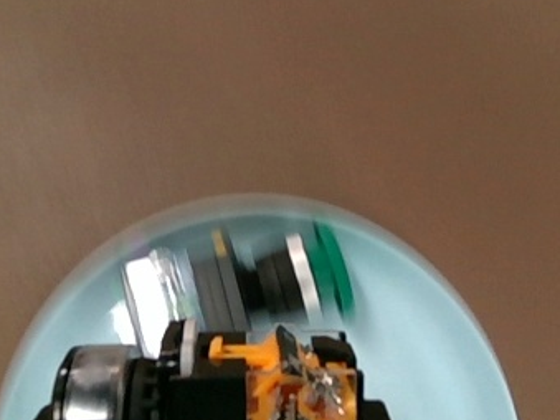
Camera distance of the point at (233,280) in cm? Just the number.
22.6
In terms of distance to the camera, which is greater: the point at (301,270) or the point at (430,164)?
point at (430,164)
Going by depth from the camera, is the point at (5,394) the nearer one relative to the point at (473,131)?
yep
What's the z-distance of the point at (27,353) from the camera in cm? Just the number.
22.6
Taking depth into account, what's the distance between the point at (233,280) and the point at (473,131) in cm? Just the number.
12.5
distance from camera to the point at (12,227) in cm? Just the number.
25.6
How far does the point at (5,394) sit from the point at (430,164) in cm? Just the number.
18.6
